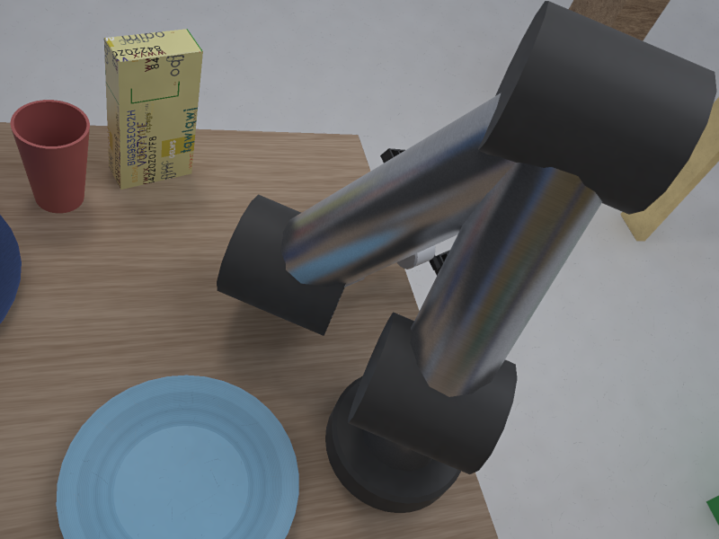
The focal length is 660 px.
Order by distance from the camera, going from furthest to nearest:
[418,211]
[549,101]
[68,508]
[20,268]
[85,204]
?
[85,204] > [20,268] > [68,508] > [418,211] > [549,101]

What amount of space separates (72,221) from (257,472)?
1.134ft

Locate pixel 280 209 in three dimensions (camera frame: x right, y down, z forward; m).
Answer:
(-0.074, -0.056, 0.625)

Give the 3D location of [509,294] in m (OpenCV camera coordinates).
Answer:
(0.106, 0.018, 0.469)

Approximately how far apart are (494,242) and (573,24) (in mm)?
147

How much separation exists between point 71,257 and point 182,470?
0.263 m

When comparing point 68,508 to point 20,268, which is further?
point 20,268

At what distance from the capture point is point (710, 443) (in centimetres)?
164.7

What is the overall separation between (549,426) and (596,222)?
0.779 meters

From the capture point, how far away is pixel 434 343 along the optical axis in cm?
50.9

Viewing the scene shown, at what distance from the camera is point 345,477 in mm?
607

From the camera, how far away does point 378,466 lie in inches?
23.82

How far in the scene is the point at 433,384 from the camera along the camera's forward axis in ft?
1.705

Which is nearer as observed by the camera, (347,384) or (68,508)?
(68,508)

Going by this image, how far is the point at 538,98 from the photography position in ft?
1.286

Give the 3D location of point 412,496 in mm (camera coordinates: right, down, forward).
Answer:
(47, 204, 596)

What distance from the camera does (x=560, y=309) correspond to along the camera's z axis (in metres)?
1.792

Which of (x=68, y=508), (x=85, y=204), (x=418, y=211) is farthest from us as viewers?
(x=85, y=204)

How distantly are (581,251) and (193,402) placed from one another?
1.579m

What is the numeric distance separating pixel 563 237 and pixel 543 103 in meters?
0.099

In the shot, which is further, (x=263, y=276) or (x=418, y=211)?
(x=263, y=276)

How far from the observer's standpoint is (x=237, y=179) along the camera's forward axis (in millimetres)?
826

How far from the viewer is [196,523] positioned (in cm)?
56.4
